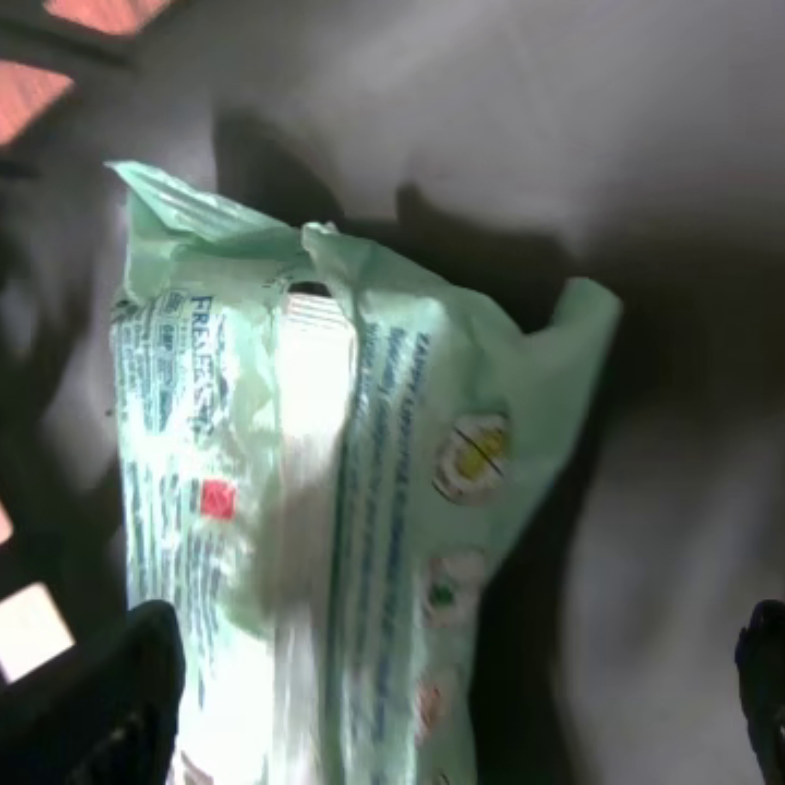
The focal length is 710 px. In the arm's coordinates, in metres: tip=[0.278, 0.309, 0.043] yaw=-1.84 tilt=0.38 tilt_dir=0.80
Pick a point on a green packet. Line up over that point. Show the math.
Green packet: at (349, 415)
Going straight down, the gripper lands at: (448, 644)
Gap right in the picture: about -0.010 m
Gap up in the picture: about 0.033 m
Picture right, in the arm's axes = (cos(yaw), sin(yaw)) = (cos(-1.84), sin(-1.84)) = (-0.266, -0.964)
Picture up, in the arm's axes = (-sin(yaw), cos(yaw)) = (0.964, -0.266)
Move = gap right * picture right + gap up * picture up = -0.010 * (-0.266, -0.964) + 0.033 * (0.964, -0.266) = (0.034, 0.001) m
New position = tip + move = (0.278, 0.309) + (0.034, 0.001) = (0.312, 0.310) m
Length of the move = sqrt(0.034^2 + 0.001^2) = 0.034 m
Lined up before the move (within 0.02 m)? 0.034 >= 0.02, so no
